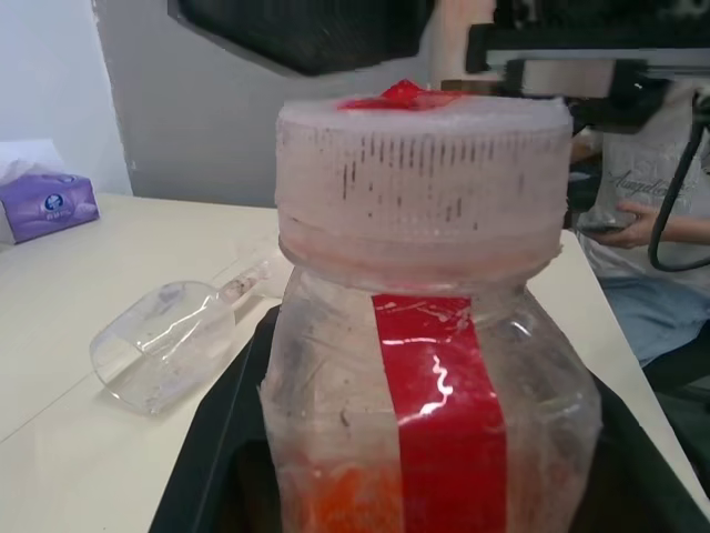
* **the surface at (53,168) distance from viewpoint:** 637 mm
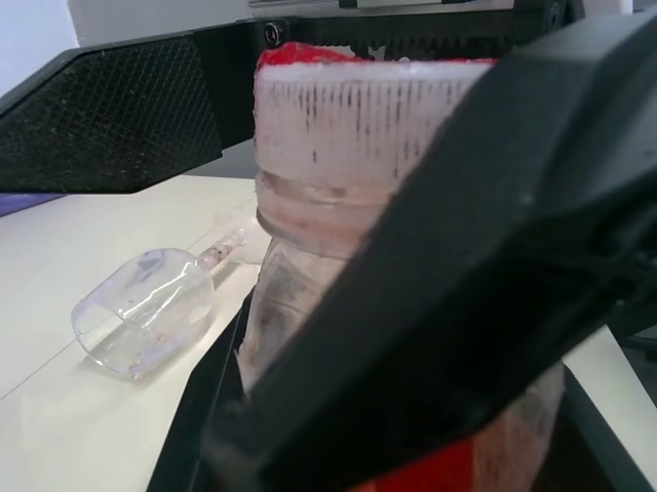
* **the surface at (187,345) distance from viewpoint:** 291 mm
